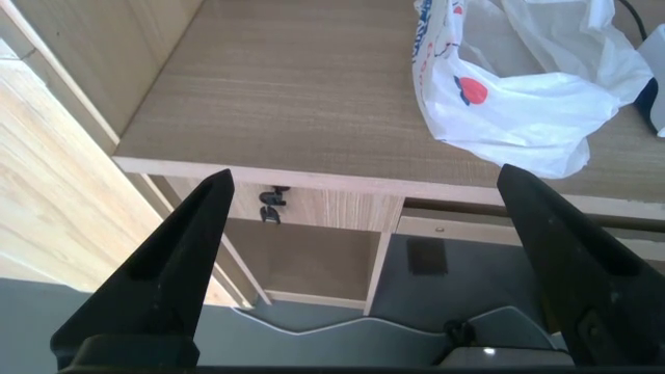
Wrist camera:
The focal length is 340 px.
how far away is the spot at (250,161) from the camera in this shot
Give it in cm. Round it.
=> 36 centimetres
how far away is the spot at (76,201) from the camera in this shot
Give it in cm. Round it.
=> 48 centimetres
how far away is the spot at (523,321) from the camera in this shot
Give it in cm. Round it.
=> 93 centimetres
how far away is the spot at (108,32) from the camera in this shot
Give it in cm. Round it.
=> 35 centimetres
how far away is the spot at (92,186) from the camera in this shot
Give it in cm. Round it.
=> 44 centimetres
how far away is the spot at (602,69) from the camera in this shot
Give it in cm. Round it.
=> 33 centimetres
